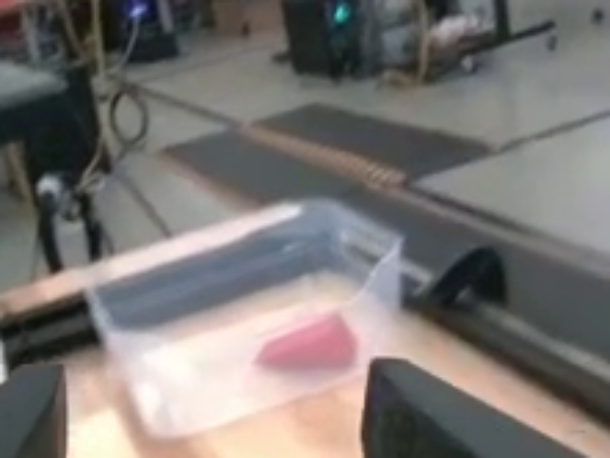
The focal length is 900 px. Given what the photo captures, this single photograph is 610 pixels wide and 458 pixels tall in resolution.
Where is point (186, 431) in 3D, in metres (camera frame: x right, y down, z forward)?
(-0.077, 0.129, 0.562)

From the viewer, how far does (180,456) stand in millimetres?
541

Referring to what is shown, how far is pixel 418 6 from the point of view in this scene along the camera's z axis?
5.038 metres

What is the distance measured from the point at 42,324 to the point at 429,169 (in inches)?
117.83

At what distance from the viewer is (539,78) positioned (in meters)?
4.607

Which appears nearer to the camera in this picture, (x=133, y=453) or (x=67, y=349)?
(x=133, y=453)

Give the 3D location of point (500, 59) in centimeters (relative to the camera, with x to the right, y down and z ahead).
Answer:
(101.0, -90.9, 510.9)

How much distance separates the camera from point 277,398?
22.93 inches

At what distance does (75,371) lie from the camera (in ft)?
2.172

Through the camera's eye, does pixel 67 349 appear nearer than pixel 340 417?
No

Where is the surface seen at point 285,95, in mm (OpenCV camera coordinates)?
(-136, -751, 5120)

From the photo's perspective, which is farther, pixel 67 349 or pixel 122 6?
pixel 122 6

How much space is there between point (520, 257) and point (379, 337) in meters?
2.287

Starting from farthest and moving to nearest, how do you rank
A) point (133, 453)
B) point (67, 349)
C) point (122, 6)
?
point (122, 6) → point (67, 349) → point (133, 453)

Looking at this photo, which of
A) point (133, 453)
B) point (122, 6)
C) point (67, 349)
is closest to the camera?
point (133, 453)

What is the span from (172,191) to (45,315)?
3.116 meters

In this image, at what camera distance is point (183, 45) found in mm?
5480

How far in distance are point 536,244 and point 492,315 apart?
2.321 m

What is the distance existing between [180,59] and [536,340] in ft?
17.302

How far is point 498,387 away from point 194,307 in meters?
0.258

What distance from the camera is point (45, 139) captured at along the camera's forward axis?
1.130 meters

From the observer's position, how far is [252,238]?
75.1 centimetres

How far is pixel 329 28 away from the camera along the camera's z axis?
5.183 metres
